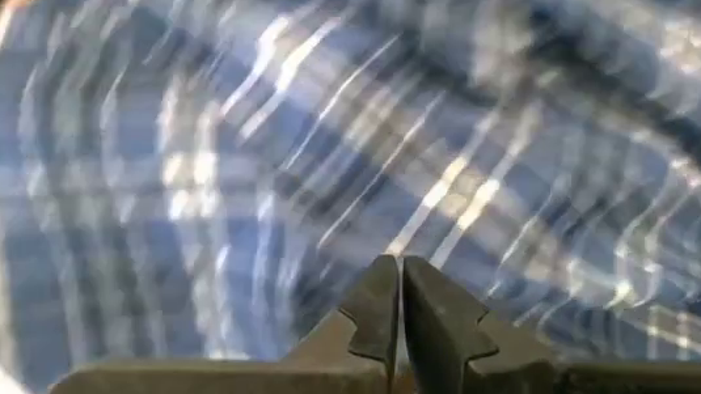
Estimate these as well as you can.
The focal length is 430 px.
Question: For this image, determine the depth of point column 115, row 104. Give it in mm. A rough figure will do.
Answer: 234

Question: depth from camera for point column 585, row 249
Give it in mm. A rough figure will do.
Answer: 230

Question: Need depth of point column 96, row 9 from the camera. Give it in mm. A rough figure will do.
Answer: 226

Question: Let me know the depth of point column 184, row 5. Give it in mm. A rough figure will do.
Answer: 219

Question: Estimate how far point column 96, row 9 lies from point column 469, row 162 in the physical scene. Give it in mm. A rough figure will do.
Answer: 210

